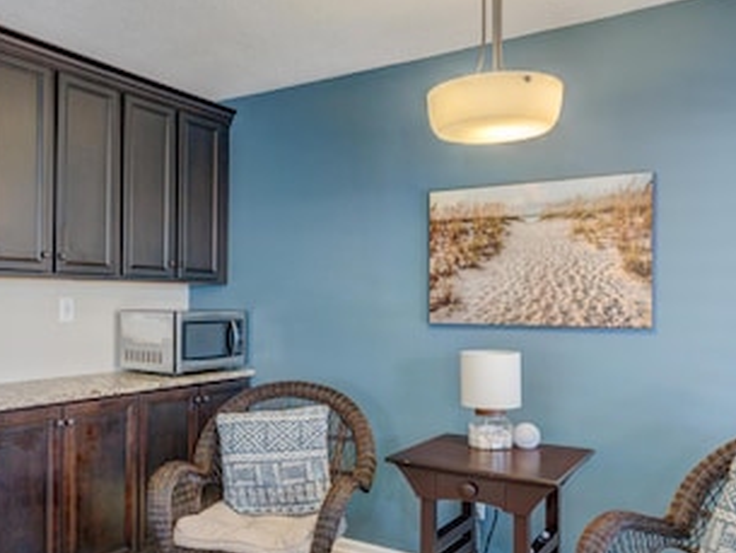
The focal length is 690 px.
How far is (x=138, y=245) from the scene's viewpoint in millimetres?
3369

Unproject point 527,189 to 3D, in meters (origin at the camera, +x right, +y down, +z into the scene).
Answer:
(0.65, -0.36, 3.07)

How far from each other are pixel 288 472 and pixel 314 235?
1291mm

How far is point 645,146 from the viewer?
290 cm

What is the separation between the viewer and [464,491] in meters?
2.48

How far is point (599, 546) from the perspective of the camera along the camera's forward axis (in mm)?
2125

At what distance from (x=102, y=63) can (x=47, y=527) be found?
2094 mm

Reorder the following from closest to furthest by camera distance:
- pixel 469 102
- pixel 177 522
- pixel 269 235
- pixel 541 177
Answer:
1. pixel 469 102
2. pixel 177 522
3. pixel 541 177
4. pixel 269 235

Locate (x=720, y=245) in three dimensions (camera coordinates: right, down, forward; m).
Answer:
(1.28, -0.11, 2.77)

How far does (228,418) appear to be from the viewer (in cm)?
289

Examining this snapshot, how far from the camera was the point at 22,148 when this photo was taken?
9.11 feet

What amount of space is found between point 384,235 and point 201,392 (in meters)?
1.20

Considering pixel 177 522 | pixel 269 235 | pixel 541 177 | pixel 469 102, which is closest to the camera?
pixel 469 102

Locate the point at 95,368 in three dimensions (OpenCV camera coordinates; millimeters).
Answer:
(-1453, 487, 3496)

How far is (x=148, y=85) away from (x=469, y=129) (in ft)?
6.59

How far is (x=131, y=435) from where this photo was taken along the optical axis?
9.94ft

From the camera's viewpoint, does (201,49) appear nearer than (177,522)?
No

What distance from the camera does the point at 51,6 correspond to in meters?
2.56

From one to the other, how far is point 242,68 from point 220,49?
0.92ft

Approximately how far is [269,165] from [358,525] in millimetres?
1939

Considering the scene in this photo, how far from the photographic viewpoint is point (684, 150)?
284 cm

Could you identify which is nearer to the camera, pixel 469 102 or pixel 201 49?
pixel 469 102
